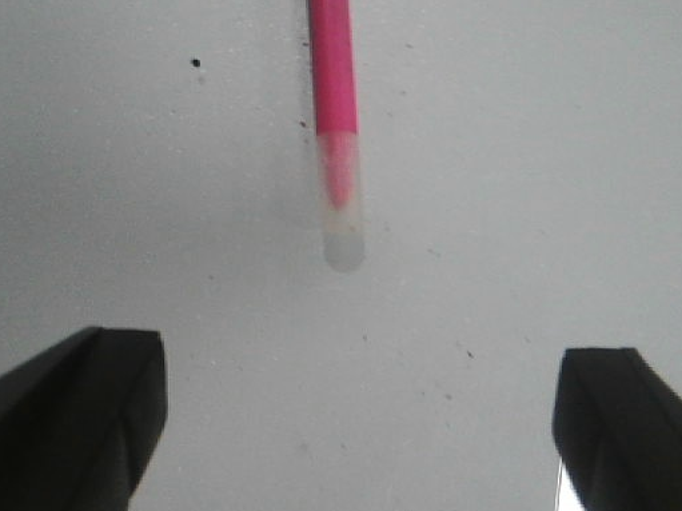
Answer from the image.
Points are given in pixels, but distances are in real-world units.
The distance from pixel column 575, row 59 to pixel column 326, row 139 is 0.099m.
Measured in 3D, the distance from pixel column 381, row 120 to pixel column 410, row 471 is 0.129m.
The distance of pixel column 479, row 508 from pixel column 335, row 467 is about 0.053m.
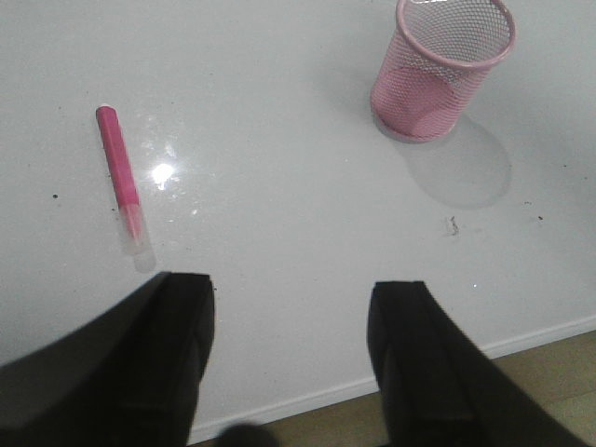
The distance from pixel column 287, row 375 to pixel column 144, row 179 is 0.187m.
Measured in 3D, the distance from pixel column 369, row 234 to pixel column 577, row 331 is 0.169m.
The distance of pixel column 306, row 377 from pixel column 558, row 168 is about 0.284m.
